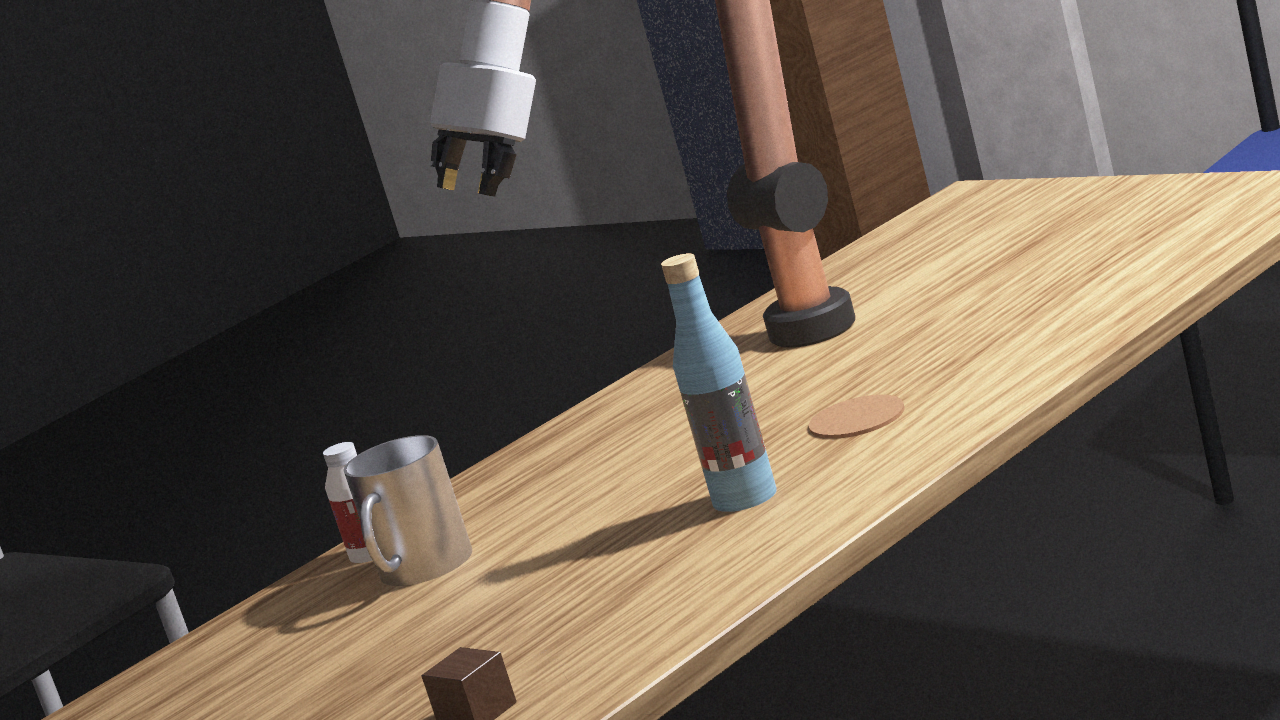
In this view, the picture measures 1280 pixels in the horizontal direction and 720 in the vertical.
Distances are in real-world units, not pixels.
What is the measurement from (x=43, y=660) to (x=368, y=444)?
6.559ft

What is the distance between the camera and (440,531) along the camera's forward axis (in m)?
2.039

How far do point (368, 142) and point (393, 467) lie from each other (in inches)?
177.54

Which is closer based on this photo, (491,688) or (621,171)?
(491,688)

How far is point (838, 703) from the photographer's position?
3.088 meters

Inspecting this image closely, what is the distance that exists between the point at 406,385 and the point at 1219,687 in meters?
2.641

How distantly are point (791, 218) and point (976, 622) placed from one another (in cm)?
106.3

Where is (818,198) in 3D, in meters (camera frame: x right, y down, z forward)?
(0.189, -0.171, 2.359)

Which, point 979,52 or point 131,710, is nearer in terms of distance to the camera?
point 131,710

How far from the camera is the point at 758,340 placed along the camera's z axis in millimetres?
2446

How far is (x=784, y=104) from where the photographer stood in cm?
233.9

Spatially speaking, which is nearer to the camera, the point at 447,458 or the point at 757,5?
the point at 757,5

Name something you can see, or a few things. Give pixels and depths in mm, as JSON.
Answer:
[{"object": "bottle", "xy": [716, 396], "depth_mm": 1962}, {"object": "coaster", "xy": [856, 416], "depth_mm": 2128}]

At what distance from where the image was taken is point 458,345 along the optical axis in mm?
5326

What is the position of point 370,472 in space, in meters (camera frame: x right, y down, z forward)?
(-0.252, 0.105, 2.090)

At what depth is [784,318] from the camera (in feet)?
7.808

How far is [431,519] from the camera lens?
203.2cm

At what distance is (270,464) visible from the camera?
15.897 feet
